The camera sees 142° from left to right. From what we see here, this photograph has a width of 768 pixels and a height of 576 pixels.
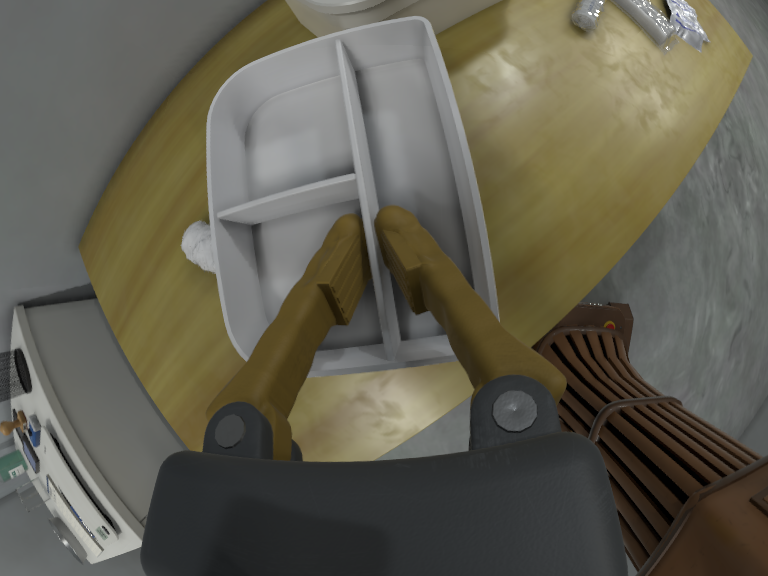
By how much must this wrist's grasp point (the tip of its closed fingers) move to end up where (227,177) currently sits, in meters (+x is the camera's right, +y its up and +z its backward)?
(-0.075, 0.033, 0.000)

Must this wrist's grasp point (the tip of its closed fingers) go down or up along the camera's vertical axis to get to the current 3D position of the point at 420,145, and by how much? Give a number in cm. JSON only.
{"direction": "up", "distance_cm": 4.7}

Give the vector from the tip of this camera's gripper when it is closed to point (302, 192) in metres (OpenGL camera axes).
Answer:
(-0.030, 0.016, 0.016)

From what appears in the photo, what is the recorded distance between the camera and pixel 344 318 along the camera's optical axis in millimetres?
110

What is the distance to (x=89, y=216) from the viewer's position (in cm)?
32.6

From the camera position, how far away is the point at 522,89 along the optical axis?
238mm

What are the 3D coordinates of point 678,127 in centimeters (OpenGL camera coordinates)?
(34.7, 18.9, -21.0)

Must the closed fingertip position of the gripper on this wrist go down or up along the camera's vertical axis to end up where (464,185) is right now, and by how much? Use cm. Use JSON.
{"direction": "up", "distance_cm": 1.9}

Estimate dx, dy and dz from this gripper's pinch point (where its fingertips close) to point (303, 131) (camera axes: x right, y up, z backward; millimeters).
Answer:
(-40, 61, -14)

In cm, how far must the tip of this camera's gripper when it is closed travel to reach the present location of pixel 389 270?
1.6

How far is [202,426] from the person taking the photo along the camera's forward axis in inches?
12.48

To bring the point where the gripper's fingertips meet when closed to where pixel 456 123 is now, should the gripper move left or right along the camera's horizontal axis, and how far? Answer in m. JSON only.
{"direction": "right", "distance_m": 0.031}

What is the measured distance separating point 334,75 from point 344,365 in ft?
0.489

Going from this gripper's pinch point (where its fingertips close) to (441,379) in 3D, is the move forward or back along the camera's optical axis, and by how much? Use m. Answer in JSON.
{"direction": "forward", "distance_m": 0.137}

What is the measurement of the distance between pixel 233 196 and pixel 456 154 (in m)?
0.108

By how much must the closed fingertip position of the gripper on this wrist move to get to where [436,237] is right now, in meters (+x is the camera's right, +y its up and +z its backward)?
(0.028, 0.001, -0.009)

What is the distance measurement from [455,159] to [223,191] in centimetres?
10.9

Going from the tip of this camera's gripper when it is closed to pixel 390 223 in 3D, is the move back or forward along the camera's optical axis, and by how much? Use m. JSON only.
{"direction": "back", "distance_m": 0.019}

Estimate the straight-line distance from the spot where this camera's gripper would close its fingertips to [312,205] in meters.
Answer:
0.036

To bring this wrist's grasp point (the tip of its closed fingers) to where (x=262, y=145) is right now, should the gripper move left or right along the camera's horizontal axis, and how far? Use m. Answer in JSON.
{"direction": "left", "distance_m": 0.065}
